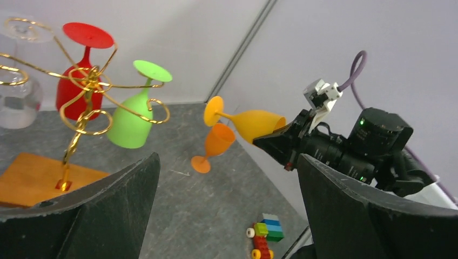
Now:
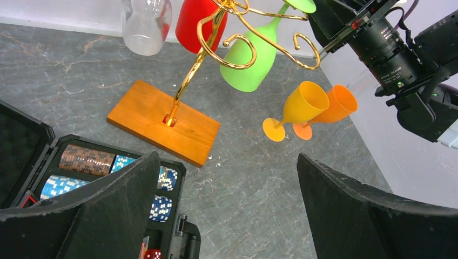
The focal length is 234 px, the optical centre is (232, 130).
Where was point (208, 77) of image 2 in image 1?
[103, 136]
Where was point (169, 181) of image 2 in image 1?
hidden
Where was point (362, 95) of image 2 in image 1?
hidden
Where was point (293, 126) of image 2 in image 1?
[191, 164]
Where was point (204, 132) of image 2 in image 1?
hidden
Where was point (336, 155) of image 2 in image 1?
[234, 179]
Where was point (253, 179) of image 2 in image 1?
[159, 219]
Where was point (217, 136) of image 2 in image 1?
hidden
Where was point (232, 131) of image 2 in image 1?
hidden
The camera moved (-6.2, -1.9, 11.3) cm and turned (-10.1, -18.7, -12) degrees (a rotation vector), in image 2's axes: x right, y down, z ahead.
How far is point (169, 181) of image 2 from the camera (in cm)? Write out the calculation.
Same point in image 1: hidden, so can't triangulate
Depth ≈ 39.4 cm
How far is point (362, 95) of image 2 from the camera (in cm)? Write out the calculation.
Same point in image 1: hidden, so can't triangulate
Depth ≈ 86.4 cm
